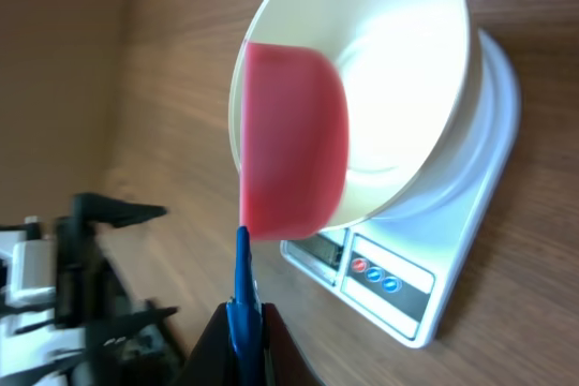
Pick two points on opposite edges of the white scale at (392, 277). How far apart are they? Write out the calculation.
Real size ≈ 17.4 cm
Edges: (346, 302), (518, 119)
Size in pixels = √((518 − 346)² + (302 − 119)²) = 251 px
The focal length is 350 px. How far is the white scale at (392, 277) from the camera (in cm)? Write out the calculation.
Distance = focal length × real size ÷ size in pixels = 350 × 17.4 ÷ 251 = 24.3 cm
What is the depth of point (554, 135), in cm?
19.3
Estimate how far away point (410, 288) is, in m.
0.238
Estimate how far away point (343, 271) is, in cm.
28.6
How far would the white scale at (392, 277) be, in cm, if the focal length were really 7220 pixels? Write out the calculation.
Distance = focal length × real size ÷ size in pixels = 7220 × 17.4 ÷ 251 = 500.5 cm
